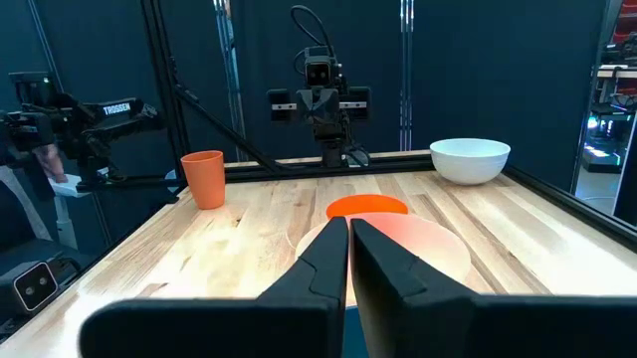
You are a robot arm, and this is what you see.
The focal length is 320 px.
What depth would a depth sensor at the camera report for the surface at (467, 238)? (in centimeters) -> 46
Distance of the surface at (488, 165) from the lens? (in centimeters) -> 61
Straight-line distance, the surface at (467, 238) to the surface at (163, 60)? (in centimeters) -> 70
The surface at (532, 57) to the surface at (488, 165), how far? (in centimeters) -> 104
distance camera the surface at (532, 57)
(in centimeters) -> 134
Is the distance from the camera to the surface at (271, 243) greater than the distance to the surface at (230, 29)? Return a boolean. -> false
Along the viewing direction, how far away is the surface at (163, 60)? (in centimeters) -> 71
